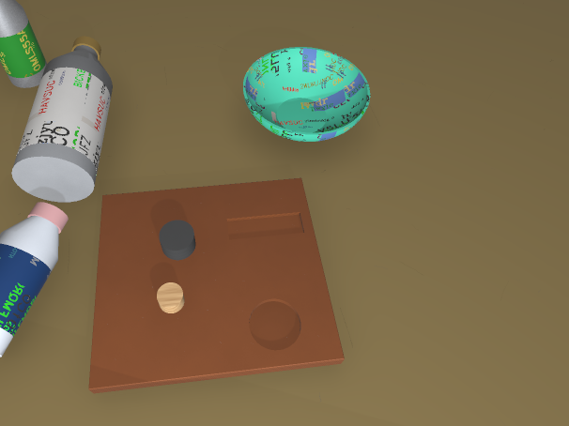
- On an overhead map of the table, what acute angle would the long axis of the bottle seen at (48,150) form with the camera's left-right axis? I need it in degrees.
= 85
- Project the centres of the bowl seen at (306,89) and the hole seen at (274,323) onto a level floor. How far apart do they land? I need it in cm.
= 24.2
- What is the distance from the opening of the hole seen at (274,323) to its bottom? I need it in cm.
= 0.5
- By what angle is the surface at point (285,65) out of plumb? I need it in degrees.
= 35
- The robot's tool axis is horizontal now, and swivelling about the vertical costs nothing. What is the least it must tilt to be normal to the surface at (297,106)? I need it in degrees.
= 90
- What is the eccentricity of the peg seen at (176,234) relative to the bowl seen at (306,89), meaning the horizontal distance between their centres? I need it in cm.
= 20.8
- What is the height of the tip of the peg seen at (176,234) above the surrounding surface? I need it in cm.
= 1.8
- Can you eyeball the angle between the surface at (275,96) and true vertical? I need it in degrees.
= 56
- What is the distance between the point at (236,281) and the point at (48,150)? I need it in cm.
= 19.3
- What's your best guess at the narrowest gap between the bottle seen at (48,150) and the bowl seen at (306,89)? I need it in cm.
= 13.9
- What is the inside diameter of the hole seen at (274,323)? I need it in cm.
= 4.1
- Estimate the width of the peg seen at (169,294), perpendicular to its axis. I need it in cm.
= 2.1
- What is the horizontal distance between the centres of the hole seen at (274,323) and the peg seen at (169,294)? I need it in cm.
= 8.4
